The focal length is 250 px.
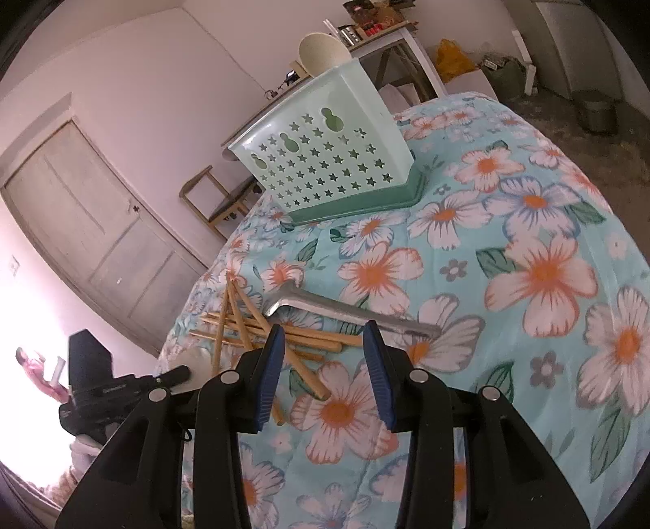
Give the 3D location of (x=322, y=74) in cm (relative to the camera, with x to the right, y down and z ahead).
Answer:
(0.0, -14.9, 15.0)

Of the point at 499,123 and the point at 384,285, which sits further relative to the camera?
the point at 499,123

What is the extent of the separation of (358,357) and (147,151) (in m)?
2.005

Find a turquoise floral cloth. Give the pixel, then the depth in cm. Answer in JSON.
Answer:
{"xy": [528, 265], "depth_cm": 10.7}

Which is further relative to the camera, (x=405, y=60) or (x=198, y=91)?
(x=198, y=91)

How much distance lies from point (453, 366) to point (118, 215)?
202.7cm

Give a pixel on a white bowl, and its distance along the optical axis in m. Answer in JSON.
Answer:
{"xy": [323, 53], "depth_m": 0.160}

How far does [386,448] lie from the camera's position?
9.6cm

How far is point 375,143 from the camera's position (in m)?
0.189

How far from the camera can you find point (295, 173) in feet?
0.857

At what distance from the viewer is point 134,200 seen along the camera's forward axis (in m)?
1.435

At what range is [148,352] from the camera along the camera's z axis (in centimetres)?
127.3

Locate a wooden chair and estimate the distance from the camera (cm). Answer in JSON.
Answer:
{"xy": [236, 199], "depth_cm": 142.9}

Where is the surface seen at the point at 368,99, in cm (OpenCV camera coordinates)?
(3.8, -13.9, 17.0)

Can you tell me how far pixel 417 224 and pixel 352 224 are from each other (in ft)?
0.243

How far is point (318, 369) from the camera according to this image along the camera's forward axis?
156 millimetres

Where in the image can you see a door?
(94, 228)

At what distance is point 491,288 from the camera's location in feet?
0.386

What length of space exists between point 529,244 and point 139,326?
1.990 metres

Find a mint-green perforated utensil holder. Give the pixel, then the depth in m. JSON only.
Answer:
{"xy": [325, 159], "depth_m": 0.226}

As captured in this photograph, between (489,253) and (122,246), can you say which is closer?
(489,253)

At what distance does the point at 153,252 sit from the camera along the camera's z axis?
5.116ft
